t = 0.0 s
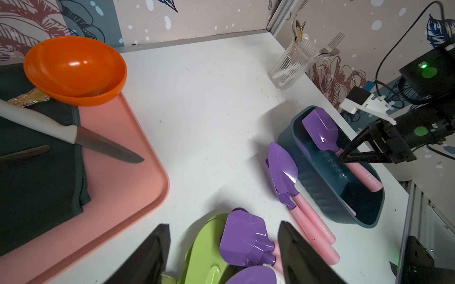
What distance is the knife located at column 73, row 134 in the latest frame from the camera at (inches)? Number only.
8.9
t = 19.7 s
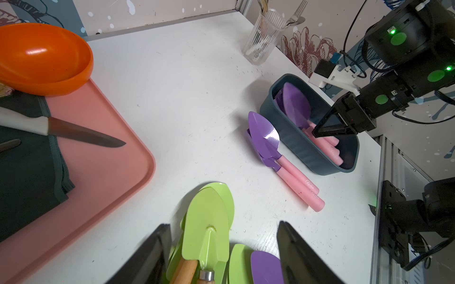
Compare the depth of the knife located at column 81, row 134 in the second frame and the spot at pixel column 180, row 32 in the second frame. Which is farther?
spot at pixel column 180, row 32 in the second frame
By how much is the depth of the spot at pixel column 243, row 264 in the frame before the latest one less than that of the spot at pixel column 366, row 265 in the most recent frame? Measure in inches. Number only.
3.7
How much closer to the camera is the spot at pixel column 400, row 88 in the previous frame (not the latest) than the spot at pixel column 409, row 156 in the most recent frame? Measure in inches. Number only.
4.0
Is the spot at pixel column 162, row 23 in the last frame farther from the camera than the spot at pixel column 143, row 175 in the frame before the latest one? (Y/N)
Y.
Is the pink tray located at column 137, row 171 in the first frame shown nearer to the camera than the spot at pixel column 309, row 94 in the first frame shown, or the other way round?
pink tray located at column 137, row 171 in the first frame shown
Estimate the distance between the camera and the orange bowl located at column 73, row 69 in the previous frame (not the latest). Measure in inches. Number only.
9.8
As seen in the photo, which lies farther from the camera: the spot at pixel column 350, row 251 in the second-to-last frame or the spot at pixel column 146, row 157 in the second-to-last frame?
spot at pixel column 350, row 251 in the second-to-last frame
